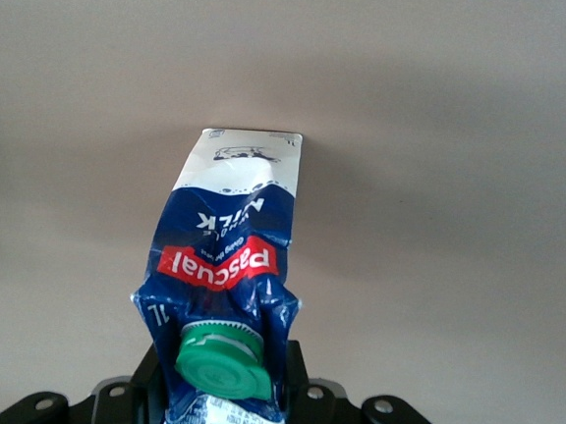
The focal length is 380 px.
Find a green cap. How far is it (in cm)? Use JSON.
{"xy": [223, 361], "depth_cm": 13.0}
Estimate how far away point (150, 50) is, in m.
0.261
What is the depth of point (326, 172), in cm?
29.8
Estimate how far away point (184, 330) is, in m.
0.139
